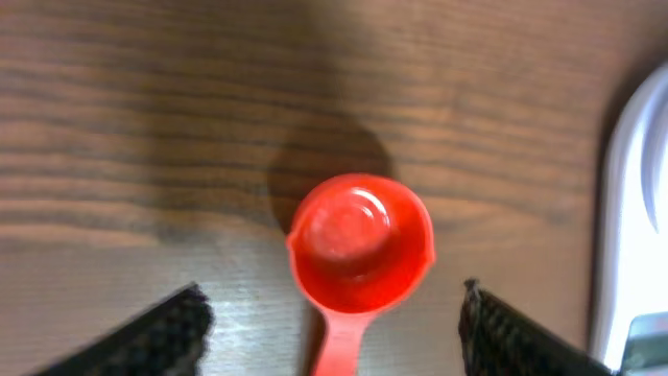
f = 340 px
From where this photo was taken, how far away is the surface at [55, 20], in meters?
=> 0.142 meters
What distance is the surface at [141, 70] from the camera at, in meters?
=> 0.151 meters
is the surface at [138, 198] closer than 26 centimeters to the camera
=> yes
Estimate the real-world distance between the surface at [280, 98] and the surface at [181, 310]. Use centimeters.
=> 11.3 centimeters
